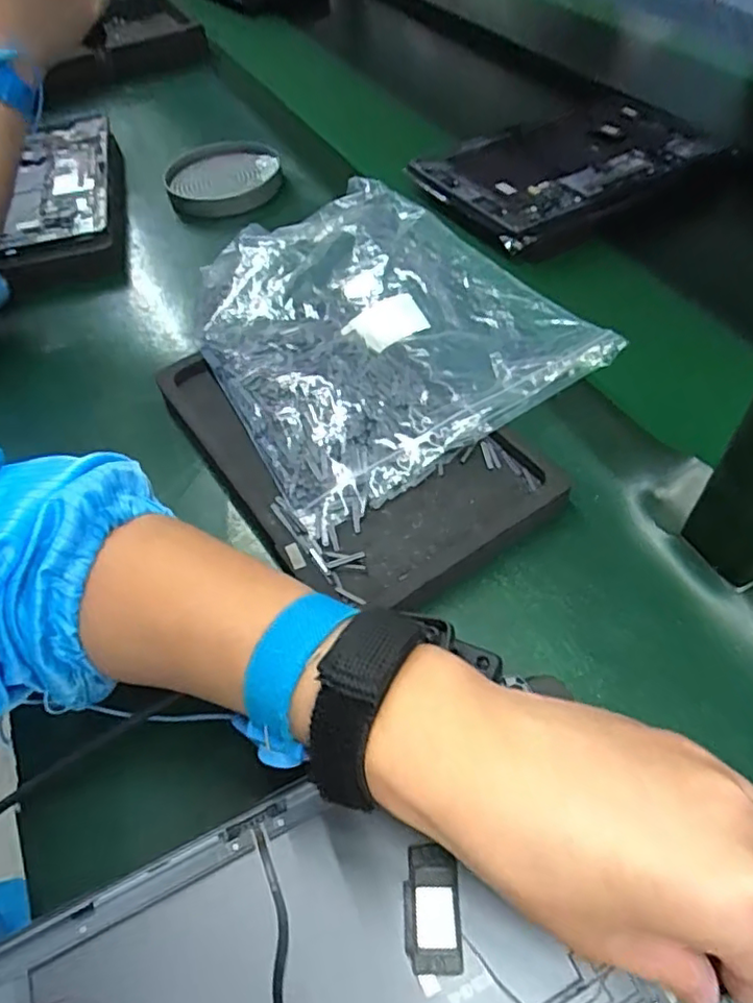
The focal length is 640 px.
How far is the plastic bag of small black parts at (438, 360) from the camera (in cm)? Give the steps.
Opposite edges: (305, 534), (618, 334)
Real size ≈ 26.4 cm
Size in the image = √((618 - 305)² + (534 - 334)²) = 371 px
Depth = focal length · real size / size in the image = 640 · 26.4 / 371 = 45.5 cm
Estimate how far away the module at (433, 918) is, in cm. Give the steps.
Opposite edges: (427, 842), (436, 976)
Real size ≈ 5.0 cm
Size in the image = √((436 - 427)² + (976 - 842)²) = 134 px
Depth = focal length · real size / size in the image = 640 · 5.0 / 134 = 23.9 cm
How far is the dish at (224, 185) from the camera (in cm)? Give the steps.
Opposite edges: (166, 191), (281, 168)
Real size ≈ 11.7 cm
Size in the image = √((281 - 166)² + (191 - 168)²) = 117 px
Depth = focal length · real size / size in the image = 640 · 11.7 / 117 = 64.0 cm
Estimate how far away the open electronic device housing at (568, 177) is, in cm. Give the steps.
Opposite edges: (407, 172), (729, 150)
Real size ≈ 30.4 cm
Size in the image = √((729 - 407)² + (172 - 150)²) = 323 px
Depth = focal length · real size / size in the image = 640 · 30.4 / 323 = 60.2 cm
